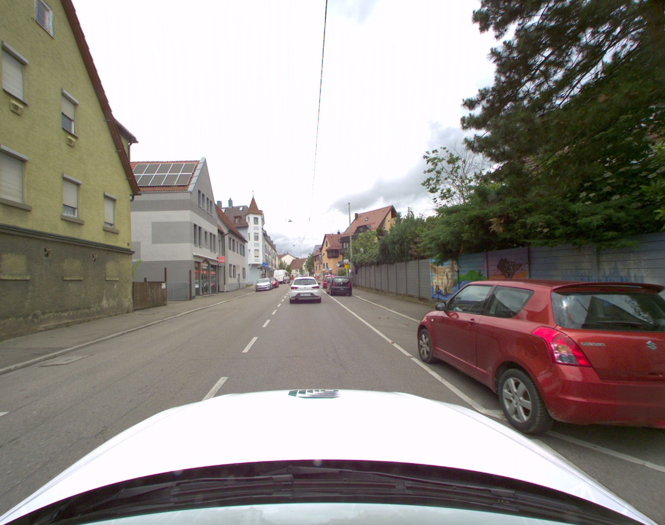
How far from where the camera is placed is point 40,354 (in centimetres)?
641

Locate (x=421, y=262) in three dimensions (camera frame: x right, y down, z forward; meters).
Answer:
(4.30, 0.00, 15.55)

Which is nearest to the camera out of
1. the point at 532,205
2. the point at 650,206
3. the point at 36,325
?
the point at 650,206

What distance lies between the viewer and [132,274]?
14.5 m

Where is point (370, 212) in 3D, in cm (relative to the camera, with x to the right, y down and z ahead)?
(838, -1124, 7175)

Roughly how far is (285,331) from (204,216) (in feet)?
68.5

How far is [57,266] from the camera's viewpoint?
9508mm

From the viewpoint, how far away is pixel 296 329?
28.4 feet

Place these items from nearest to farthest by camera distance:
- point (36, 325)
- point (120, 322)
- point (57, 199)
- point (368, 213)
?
point (36, 325)
point (57, 199)
point (120, 322)
point (368, 213)

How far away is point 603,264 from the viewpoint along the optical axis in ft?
21.6

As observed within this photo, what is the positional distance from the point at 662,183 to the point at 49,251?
1431cm

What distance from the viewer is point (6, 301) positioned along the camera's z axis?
7649 millimetres

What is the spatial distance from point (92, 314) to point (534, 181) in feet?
47.9

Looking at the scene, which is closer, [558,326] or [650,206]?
[558,326]

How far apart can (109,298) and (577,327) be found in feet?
48.5

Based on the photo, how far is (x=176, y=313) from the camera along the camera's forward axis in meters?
13.7

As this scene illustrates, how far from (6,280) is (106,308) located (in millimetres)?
4495

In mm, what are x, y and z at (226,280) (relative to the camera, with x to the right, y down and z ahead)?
(-11892, 1975, 33186)

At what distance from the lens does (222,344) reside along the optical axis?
6809 millimetres

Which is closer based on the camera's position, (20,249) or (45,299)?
(20,249)

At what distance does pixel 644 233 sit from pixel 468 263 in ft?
18.4

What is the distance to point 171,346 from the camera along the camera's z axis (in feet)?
22.4

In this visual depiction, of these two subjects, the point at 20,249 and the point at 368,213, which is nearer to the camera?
the point at 20,249
